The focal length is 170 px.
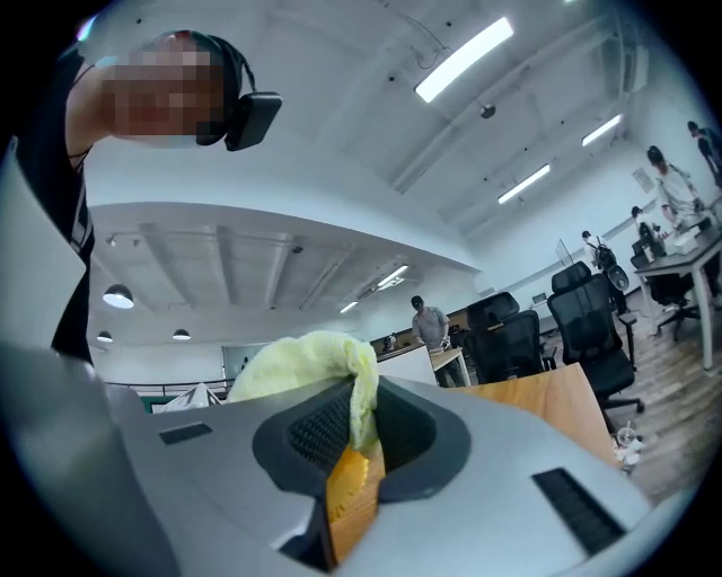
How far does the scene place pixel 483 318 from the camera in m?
0.935

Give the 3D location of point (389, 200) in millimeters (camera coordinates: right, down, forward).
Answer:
(406, -1484, 2525)

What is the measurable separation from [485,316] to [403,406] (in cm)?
112.8

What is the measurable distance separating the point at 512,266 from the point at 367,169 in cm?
401.4

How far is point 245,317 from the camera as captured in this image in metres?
5.113

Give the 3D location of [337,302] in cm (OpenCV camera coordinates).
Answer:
(-105.0, 41.8, 663.7)

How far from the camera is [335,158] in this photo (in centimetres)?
212.0

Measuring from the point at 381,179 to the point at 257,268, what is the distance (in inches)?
145.71

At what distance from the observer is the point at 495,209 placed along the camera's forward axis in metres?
3.567

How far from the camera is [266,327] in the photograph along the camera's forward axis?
5.453 meters

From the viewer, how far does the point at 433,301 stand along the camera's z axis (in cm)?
525.6

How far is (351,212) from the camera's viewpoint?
1797mm

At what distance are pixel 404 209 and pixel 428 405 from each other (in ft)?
10.090

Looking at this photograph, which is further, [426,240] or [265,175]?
[426,240]

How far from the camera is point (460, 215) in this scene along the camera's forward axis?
3.735 m

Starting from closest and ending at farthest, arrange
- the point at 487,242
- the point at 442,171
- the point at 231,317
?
the point at 442,171 < the point at 487,242 < the point at 231,317

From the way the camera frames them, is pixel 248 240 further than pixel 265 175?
Yes

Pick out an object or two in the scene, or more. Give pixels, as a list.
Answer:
- yellow-green cloth (298,360)
